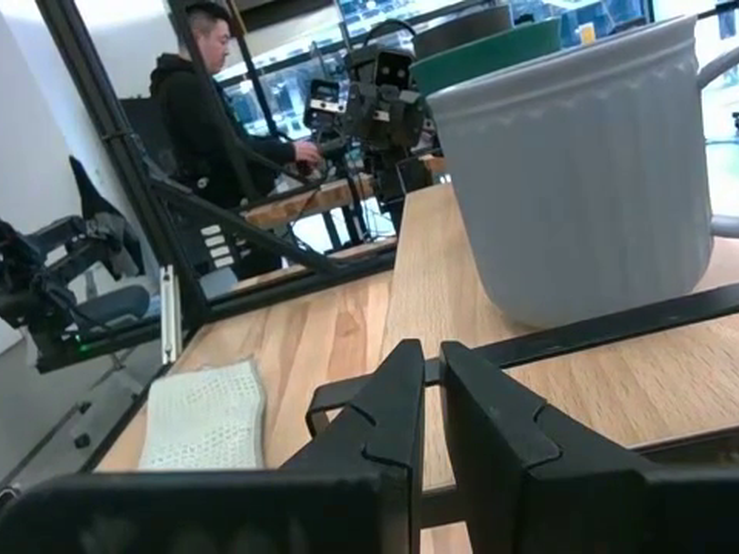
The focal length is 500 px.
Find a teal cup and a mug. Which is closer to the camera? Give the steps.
Teal cup: pixel (525, 43), depth ≈ 24.1 cm
Mug: pixel (573, 137), depth ≈ 14.1 cm
Compare the depths: 14.1 < 24.1
Answer: mug
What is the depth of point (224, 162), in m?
2.04
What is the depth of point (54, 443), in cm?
250.4
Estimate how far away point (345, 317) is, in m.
0.65
